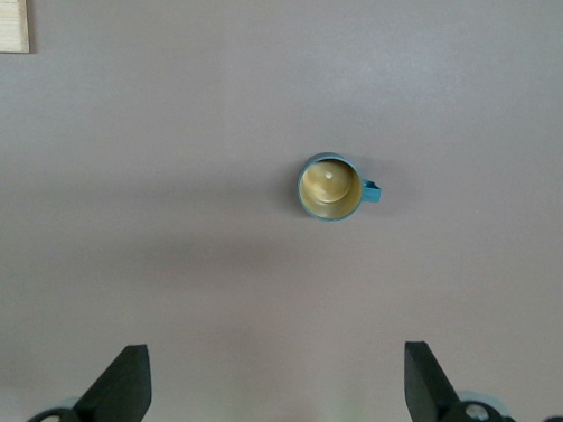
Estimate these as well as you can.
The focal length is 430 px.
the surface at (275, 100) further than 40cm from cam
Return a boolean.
true
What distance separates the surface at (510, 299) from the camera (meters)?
approximately 0.64m
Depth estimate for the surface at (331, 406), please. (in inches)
approximately 28in
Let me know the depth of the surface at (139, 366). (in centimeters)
approximately 15cm
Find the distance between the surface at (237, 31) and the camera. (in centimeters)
approximately 59cm
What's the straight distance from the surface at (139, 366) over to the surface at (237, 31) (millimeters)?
approximately 538mm
